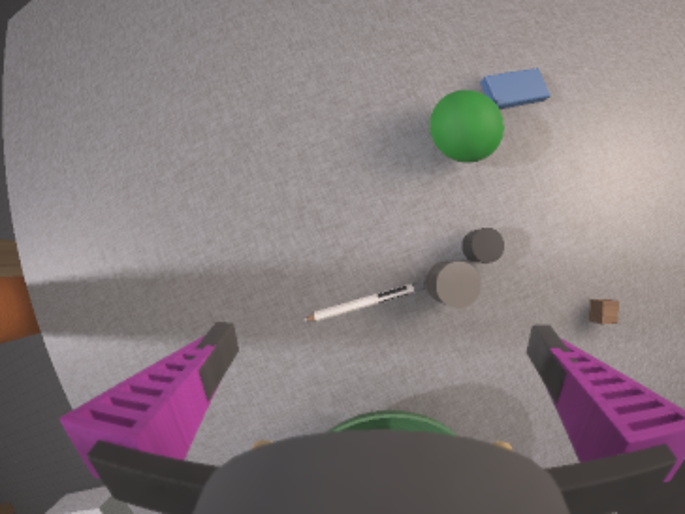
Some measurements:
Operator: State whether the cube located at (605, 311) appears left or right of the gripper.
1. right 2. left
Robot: 1
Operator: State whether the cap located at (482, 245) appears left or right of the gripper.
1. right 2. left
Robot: 1
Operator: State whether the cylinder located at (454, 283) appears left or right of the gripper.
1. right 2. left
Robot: 1
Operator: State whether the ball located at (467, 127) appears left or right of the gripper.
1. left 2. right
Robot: 2
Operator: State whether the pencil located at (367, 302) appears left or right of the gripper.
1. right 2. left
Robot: 2
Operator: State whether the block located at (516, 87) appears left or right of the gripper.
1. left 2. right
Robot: 2
